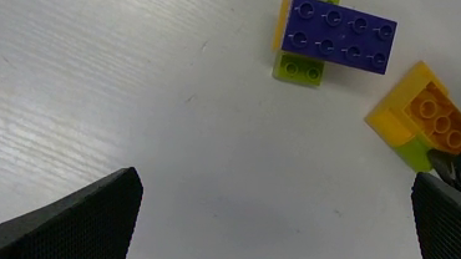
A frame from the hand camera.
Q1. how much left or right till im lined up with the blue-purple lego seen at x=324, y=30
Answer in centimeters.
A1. Right by 2.1 cm.

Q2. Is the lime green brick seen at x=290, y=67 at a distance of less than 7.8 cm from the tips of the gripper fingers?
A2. No.

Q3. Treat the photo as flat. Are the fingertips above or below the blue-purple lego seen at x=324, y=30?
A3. Below.

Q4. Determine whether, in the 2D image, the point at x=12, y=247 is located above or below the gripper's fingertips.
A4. Below.

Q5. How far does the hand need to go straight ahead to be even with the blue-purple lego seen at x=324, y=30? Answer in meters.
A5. Approx. 0.127 m.

